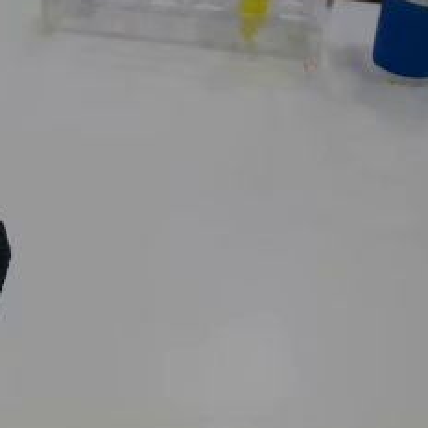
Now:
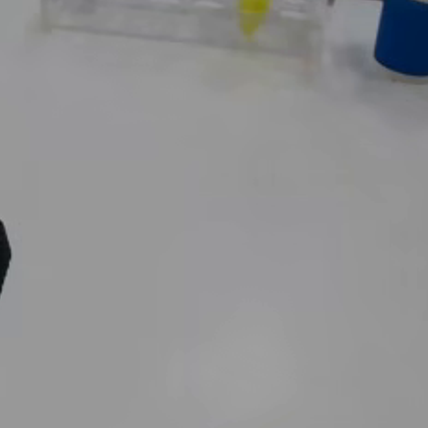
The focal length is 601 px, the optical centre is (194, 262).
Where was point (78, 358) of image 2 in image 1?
[79, 356]
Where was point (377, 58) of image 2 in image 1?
[375, 60]
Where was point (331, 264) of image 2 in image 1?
[329, 264]
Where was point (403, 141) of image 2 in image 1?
[401, 142]
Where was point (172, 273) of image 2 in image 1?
[172, 273]
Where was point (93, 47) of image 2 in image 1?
[93, 49]
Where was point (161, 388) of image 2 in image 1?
[161, 385]
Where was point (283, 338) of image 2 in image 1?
[282, 336]
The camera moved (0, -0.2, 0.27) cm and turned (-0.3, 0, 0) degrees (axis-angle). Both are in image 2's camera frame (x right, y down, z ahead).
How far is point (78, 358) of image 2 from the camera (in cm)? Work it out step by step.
Match in image 1: (79, 356)
Lens distortion: small
With the camera's turn undone = (79, 356) rotated by (0.3, 0, 0) degrees = (79, 353)
Shift in y = 353 − 358 = -5 px, too small to triangulate
Depth by eye ≈ 26.7 cm
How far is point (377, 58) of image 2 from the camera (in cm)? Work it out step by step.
Match in image 1: (375, 60)
Lens distortion: small
With the camera's turn undone = (375, 60) rotated by (0.3, 0, 0) degrees = (375, 56)
Shift in x = 375 − 377 = -2 px, too small to triangulate
Depth by eye ≈ 51.1 cm
